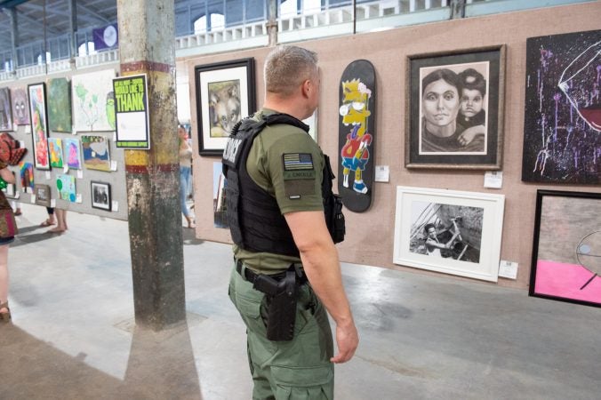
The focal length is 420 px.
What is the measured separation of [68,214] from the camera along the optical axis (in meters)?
7.91

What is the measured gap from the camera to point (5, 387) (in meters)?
2.43

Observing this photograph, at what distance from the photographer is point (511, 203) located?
2168mm

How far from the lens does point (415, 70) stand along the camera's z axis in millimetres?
2342

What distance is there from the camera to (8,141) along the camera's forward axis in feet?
10.5

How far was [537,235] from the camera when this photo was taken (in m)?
2.11

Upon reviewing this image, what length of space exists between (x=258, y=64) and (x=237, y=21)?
16670mm

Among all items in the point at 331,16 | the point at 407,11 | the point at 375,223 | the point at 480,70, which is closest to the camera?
the point at 480,70

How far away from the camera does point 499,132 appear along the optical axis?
7.05ft

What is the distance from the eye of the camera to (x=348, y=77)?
2.57 meters

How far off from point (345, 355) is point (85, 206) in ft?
13.6

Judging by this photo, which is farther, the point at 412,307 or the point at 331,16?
the point at 331,16

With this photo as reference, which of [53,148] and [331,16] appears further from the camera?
[331,16]

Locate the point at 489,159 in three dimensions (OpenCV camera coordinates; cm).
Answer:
(100, -21, 219)

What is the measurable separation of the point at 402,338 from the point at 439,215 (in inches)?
43.0

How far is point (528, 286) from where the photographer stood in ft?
7.09

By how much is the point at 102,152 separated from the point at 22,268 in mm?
1625

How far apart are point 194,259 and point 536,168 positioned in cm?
390

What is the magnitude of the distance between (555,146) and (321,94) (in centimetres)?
137

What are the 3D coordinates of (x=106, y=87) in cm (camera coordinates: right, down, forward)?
(-191, -110, 408)

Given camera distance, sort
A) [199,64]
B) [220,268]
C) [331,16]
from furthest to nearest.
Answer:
1. [331,16]
2. [220,268]
3. [199,64]

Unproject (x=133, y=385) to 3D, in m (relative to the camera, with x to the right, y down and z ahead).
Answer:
(-0.98, 1.09, 2.45)

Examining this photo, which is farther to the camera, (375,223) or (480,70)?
(375,223)
